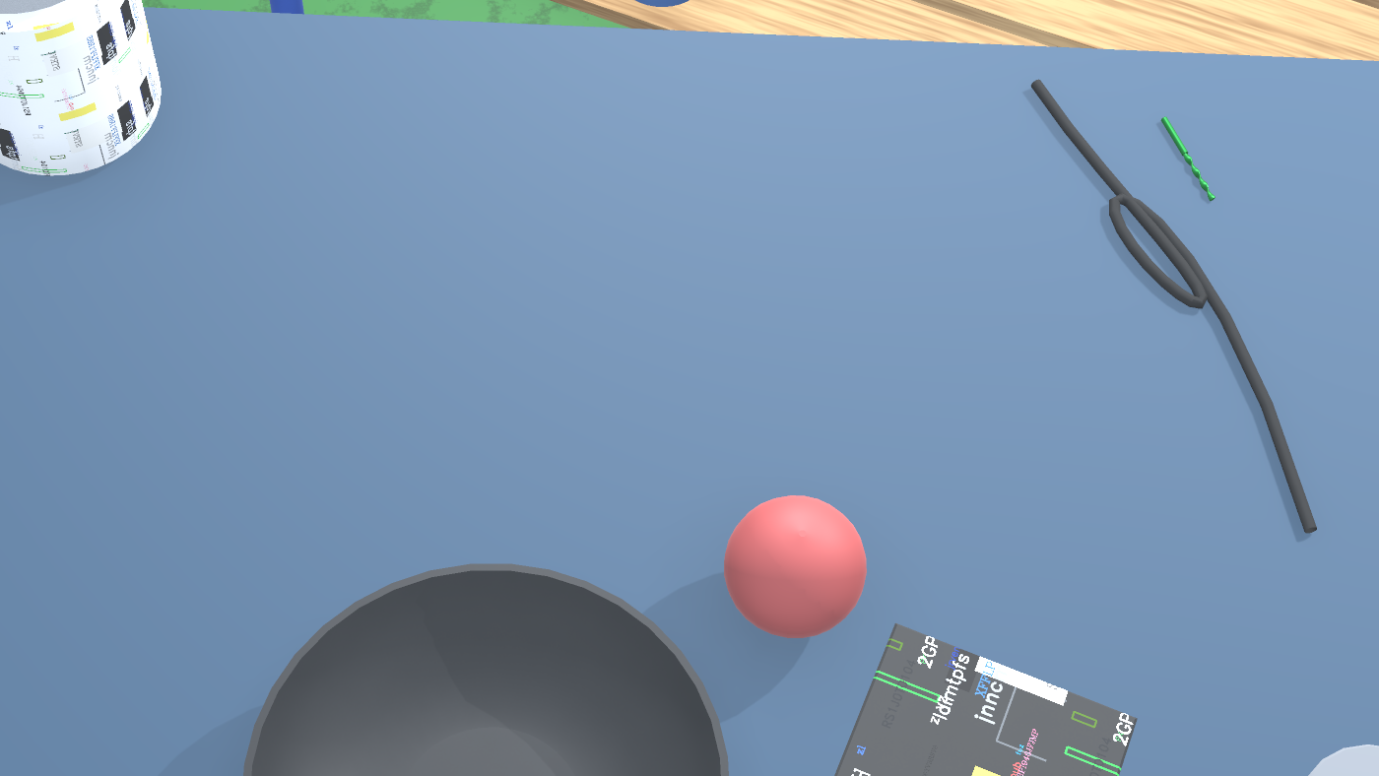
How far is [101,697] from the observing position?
0.84 metres

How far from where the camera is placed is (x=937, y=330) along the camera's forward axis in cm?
95.7

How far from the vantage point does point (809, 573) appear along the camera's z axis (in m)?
0.83

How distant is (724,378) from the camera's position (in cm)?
93.7

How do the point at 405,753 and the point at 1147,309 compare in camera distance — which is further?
the point at 1147,309

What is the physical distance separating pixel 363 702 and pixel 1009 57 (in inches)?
17.65

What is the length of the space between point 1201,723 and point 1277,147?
303 mm

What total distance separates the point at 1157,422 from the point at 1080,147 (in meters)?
0.15

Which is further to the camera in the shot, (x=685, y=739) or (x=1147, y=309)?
(x=1147, y=309)

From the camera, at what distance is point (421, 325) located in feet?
3.09

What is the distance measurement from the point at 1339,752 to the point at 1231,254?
0.29 metres

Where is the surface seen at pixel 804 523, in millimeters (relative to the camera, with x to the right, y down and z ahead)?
(45, 53, 838)

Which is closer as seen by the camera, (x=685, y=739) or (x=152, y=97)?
(x=685, y=739)

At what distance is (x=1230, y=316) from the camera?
96.4 cm

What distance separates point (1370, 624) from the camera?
2.930 ft

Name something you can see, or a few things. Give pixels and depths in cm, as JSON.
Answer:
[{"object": "ball", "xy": [795, 566], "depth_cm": 83.1}]

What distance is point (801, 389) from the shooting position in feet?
3.07

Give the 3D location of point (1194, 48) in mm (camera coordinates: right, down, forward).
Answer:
(413, -277, 1765)
